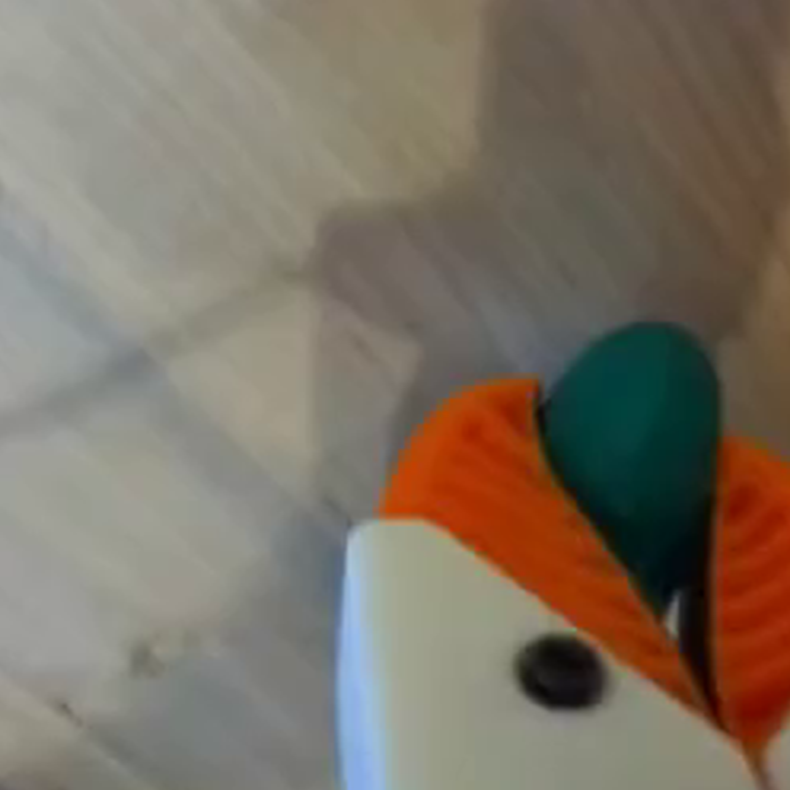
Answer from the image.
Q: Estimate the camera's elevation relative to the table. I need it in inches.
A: 7.1
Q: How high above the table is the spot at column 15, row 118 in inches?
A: 0.0
